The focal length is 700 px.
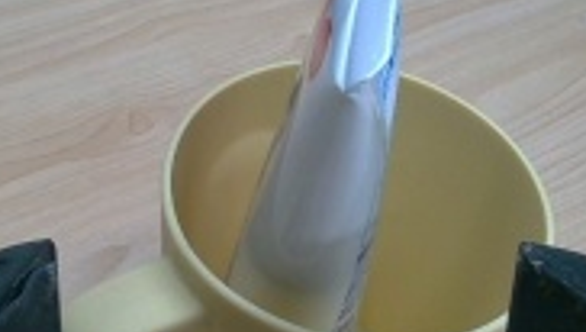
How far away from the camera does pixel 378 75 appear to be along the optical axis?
91 millimetres

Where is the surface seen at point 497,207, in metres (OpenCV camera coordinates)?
(0.050, 0.011, 0.181)

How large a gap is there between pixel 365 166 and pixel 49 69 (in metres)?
0.242

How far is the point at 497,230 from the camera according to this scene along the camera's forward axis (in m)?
0.179

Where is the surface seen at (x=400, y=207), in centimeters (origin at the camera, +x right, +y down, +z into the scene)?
(3.1, 1.3, 20.7)

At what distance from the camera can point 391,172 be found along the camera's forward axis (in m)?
0.203

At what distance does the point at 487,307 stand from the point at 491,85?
21.1 cm

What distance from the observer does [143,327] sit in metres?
0.134

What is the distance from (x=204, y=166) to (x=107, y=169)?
113mm

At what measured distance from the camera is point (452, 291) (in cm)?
19.8

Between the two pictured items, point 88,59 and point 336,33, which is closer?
point 336,33

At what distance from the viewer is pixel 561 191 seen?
0.320 metres

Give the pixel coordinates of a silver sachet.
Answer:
(333, 136)

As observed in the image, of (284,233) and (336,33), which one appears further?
(284,233)

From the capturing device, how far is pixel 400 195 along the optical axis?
0.672 feet

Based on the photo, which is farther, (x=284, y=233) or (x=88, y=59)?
(x=88, y=59)

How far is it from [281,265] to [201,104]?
0.169 ft

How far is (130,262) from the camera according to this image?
251 millimetres
